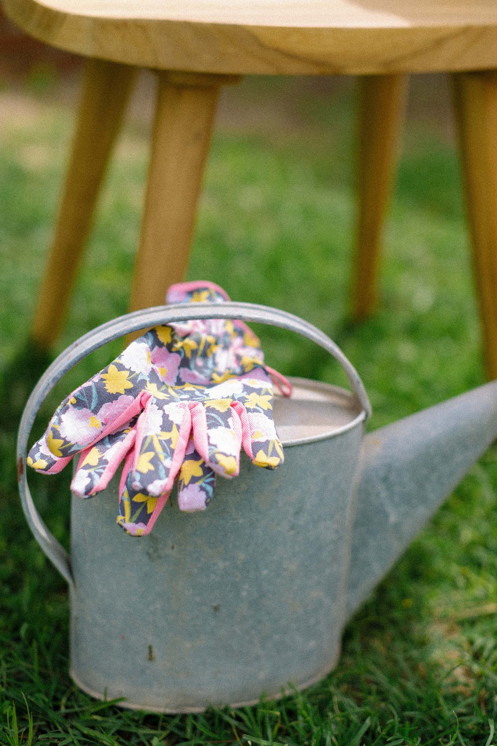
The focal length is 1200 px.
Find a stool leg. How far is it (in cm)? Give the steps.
Location: (81, 189)
Endpoints: (42, 348), (111, 62)
Size in the image = sqrt((111 - 42)^2 + (348 - 62)^2) = 294 px
Physical size ≈ 36.8 cm
Depth = focal length * physical size / size in the image = 1200 * 36.8 / 294 = 150.2 cm
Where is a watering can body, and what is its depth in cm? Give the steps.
Location: (218, 587)
Endpoints: (71, 672), (350, 509)
Size in the image = sqrt((350 - 71)^2 + (672 - 509)^2) = 323 px
Physical size ≈ 27.5 cm
Depth = focal length * physical size / size in the image = 1200 * 27.5 / 323 = 102.2 cm
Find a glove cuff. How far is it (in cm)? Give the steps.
Location: (196, 292)
Endpoints: (167, 292), (227, 292)
Size in the image = 227 - 167 = 60 px
Physical size ≈ 5.4 cm
Depth = focal length * physical size / size in the image = 1200 * 5.4 / 60 = 108.0 cm
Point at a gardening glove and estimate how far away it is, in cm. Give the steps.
Location: (168, 415)
Endpoints: (72, 482), (260, 354)
Size in the image = sqrt((260 - 72)^2 + (482 - 354)^2) = 227 px
Physical size ≈ 18.0 cm
Depth = focal length * physical size / size in the image = 1200 * 18.0 / 227 = 95.2 cm
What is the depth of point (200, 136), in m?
1.111
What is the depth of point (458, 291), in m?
2.042
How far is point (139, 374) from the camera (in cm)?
96.8
